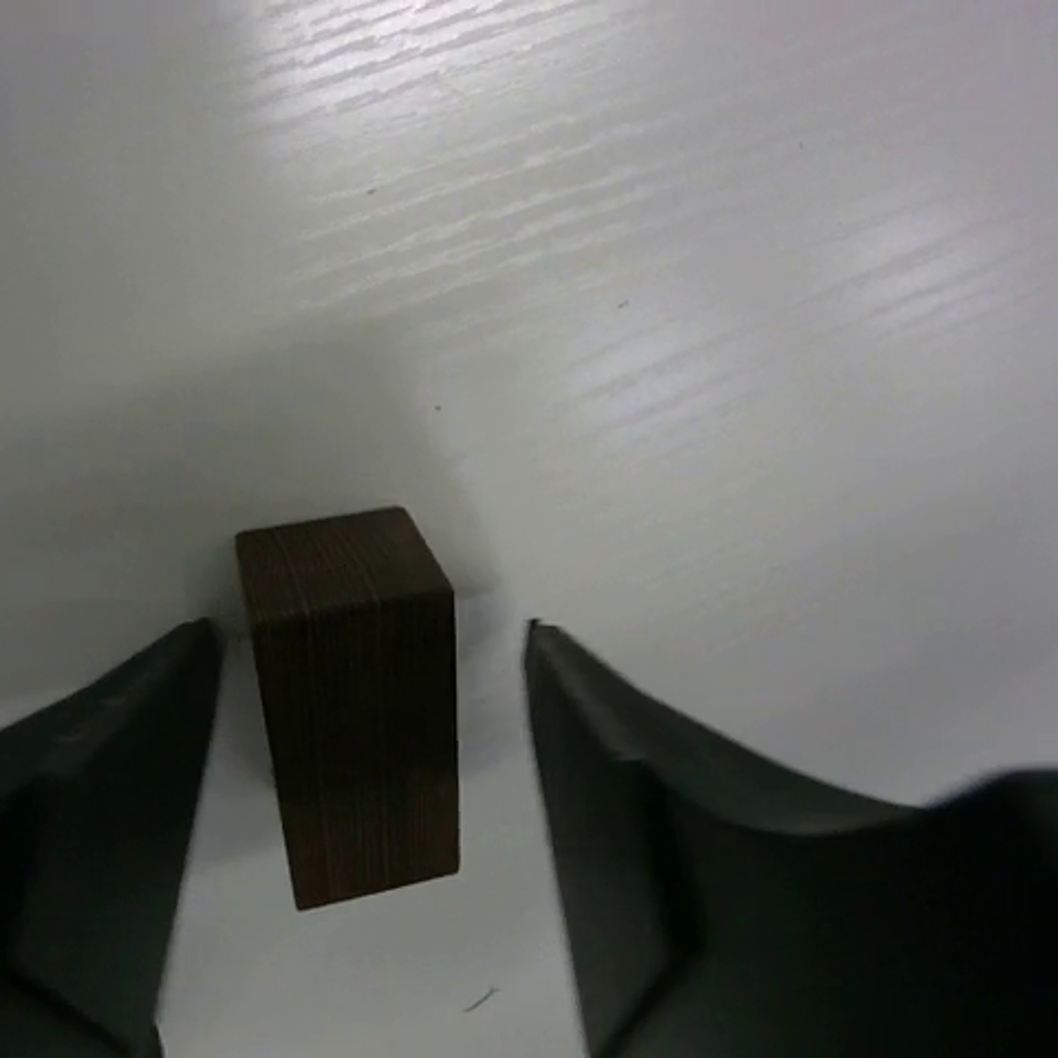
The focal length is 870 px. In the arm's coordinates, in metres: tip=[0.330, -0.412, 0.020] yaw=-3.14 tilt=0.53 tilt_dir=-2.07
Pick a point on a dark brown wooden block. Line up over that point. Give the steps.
Dark brown wooden block: pixel (349, 600)
Where the gripper would land: (365, 637)
Error right in the image ≈ -0.007 m
Error up in the image ≈ 0.020 m
Image right, in the arm's axes = (cos(yaw), sin(yaw)) = (cos(-3.14), sin(-3.14)) = (-1.000, -0.002)
Image up, in the arm's axes = (-sin(yaw), cos(yaw)) = (0.002, -1.000)
Move = error right × image right + error up × image up = -0.007 × (-1.000, -0.002) + 0.020 × (0.002, -1.000) = (0.007, -0.020) m
Goal = tip + move = (0.330, -0.412) + (0.007, -0.020) = (0.337, -0.432) m
Length of the move = √(0.007² + (-0.020)²) = 0.021 m
Lined up before moving (within 0.02 m)? 0.021 ≥ 0.02, so no
